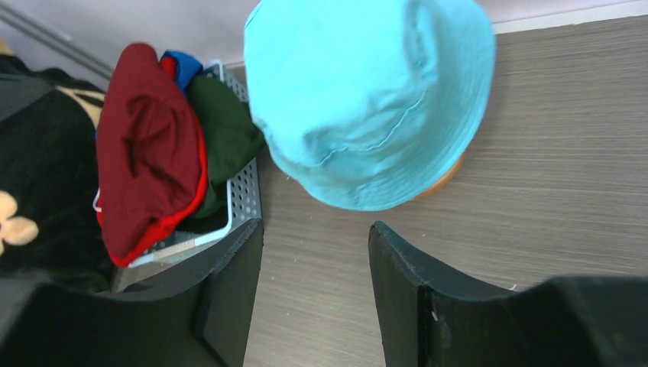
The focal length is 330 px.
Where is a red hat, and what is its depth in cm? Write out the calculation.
Position in the image: (151, 156)
Opposite edges: (150, 46), (153, 244)
Span in the image = √((153 - 150)² + (244 - 46)²) = 198 px
Physical span ≈ 27.4 cm
Depth = focal length · physical span / span in the image = 330 · 27.4 / 198 = 45.7 cm
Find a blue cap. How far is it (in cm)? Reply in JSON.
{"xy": [370, 69], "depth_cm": 21.1}
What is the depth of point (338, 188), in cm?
31.7
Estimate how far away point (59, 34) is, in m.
0.673
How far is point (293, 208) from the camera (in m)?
0.482
